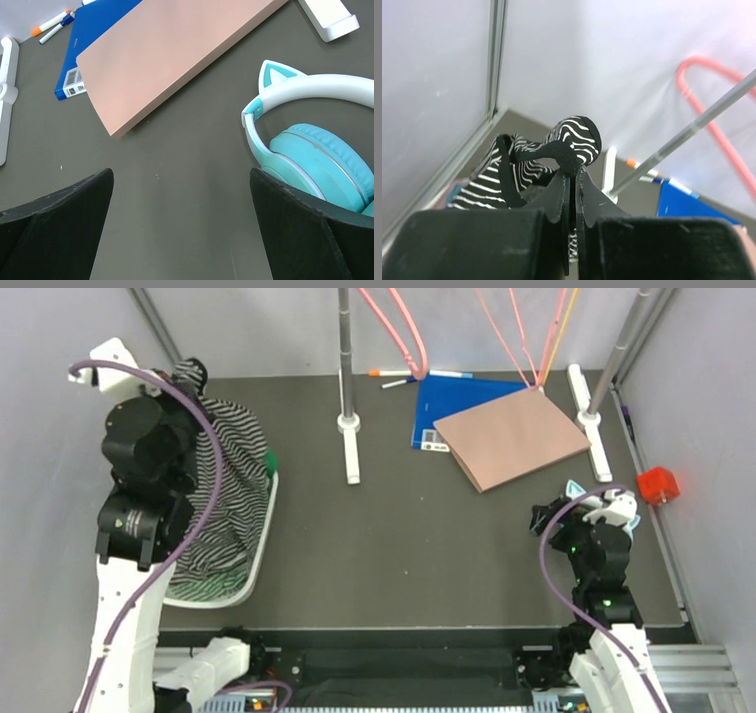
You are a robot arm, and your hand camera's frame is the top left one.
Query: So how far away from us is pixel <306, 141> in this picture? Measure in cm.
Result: 17.6
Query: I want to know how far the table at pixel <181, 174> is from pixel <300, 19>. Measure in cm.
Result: 25.6
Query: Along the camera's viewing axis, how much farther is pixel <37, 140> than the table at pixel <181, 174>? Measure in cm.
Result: 13.7
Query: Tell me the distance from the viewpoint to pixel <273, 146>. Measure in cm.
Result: 20.2
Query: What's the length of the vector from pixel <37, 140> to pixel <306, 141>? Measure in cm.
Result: 44.4
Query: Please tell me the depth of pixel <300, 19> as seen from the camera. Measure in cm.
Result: 29.8
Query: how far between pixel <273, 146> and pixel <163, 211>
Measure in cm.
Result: 15.2
